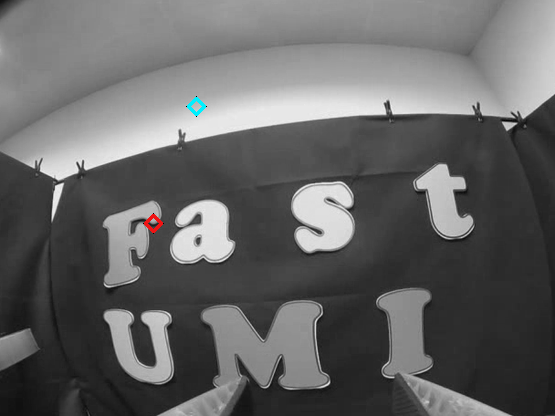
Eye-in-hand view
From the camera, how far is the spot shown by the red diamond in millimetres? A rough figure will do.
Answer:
938mm
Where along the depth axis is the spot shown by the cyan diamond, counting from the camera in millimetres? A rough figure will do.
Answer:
1780mm
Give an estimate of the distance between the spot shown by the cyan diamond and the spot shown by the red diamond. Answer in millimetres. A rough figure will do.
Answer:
1178mm
